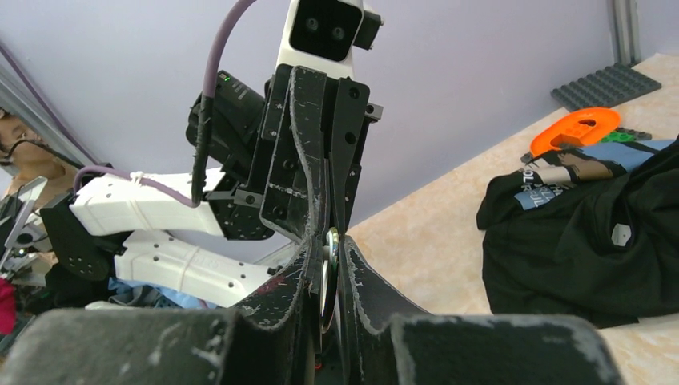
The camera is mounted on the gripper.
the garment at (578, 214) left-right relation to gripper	right
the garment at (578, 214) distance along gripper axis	15.9 cm
